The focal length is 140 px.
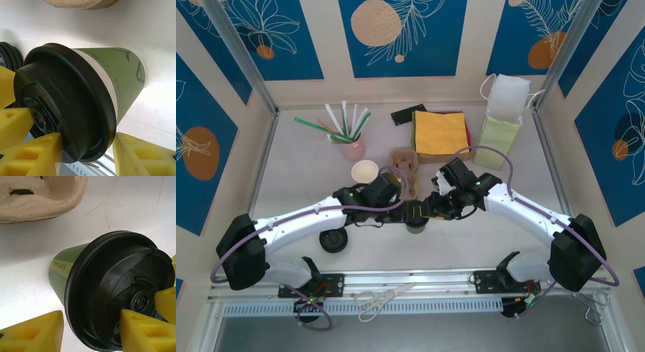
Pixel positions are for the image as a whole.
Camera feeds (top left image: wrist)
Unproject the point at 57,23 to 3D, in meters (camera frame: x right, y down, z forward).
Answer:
(-0.048, -0.102, 0.226)

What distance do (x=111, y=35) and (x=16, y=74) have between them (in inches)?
4.96

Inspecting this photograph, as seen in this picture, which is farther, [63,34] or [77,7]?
[63,34]

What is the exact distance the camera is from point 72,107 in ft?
0.241

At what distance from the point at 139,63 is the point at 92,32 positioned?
79 millimetres

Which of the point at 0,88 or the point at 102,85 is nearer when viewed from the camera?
the point at 102,85

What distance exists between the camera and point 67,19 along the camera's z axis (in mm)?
211

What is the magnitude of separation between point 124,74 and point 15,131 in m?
0.088

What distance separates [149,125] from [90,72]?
0.141 metres

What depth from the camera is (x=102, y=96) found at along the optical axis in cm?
7.8

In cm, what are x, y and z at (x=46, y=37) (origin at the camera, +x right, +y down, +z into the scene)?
(-7.3, -8.8, 25.2)

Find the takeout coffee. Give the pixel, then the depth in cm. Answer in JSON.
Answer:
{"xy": [123, 73], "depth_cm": 11.4}

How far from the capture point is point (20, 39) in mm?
305

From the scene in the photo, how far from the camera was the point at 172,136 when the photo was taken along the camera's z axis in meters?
0.171

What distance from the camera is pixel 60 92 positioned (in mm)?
74

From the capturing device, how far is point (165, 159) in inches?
2.40

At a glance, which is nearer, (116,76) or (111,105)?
(111,105)

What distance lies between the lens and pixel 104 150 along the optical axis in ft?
0.293
